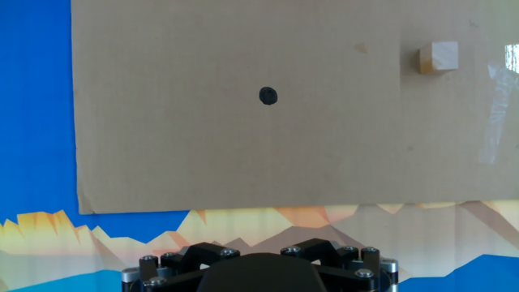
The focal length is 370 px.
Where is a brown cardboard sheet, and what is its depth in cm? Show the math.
Position in the image: (370, 134)
Endpoints: (74, 106), (493, 98)
Size in the image = √((493 - 74)² + (106 - 98)²) = 419 px
Real size ≈ 50.2 cm
Depth = focal length × real size / size in the image = 370 × 50.2 / 419 = 44.3 cm
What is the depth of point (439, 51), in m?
0.410
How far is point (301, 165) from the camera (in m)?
0.440
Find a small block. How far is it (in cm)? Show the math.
Position in the image: (439, 52)
Endpoints: (438, 41), (439, 73)
Size in the image = √((439 - 438)² + (73 - 41)²) = 32 px
Real size ≈ 3.5 cm
Depth = focal length × real size / size in the image = 370 × 3.5 / 32 = 40.5 cm
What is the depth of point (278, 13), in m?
0.440
